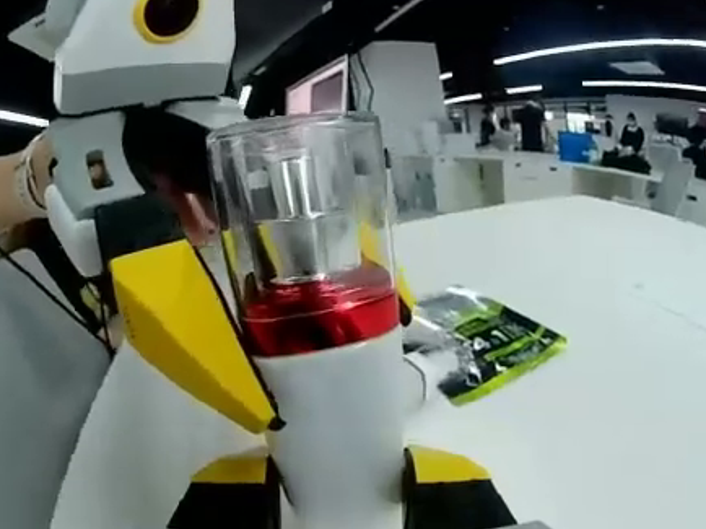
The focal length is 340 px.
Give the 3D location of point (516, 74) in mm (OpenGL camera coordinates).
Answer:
(2540, 3033, -4363)

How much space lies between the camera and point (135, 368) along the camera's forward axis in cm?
29.4

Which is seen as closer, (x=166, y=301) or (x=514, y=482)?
(x=166, y=301)

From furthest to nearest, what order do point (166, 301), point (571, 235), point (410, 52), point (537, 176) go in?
point (410, 52) > point (537, 176) > point (571, 235) > point (166, 301)

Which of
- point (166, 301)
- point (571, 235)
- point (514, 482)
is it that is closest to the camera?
point (166, 301)

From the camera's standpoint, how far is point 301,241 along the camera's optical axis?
0.070m

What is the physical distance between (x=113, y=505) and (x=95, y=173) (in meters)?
0.198

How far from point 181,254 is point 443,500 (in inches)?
3.39

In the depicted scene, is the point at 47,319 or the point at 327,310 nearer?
the point at 327,310

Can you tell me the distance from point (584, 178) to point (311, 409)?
8.788 feet

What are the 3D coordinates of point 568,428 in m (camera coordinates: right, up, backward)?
(0.135, -0.097, -0.164)

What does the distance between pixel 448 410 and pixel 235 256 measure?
0.183 metres

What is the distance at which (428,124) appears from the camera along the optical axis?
3.688 meters

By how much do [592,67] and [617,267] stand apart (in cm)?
591.7

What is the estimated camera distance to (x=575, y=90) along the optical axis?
13.420ft

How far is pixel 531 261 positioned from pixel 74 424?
56.2 centimetres

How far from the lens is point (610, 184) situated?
6.679ft

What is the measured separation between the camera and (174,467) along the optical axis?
17.2cm

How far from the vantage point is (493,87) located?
4.534 meters

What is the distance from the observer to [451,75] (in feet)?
15.056

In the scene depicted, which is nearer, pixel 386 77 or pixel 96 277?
pixel 96 277

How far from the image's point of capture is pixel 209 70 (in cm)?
12.3

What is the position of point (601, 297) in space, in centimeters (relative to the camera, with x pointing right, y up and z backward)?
(27.5, -2.8, -30.9)
